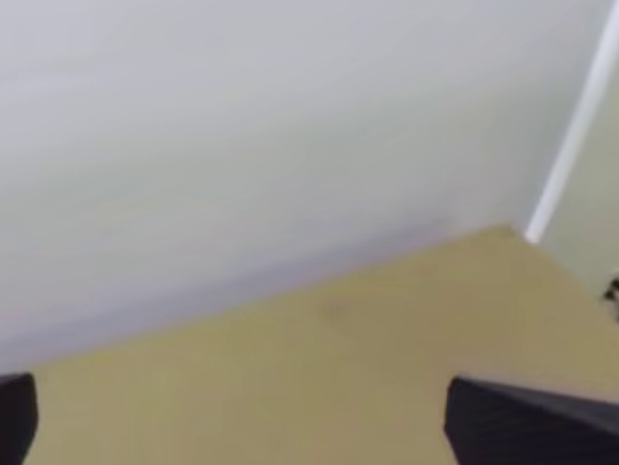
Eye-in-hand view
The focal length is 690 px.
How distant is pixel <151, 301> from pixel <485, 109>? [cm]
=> approximately 49 centimeters
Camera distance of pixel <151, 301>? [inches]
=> approximately 29 inches
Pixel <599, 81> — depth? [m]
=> approximately 0.98 meters
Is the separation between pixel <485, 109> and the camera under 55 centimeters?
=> no
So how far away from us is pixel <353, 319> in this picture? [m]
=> approximately 0.69 meters
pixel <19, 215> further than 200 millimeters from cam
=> yes
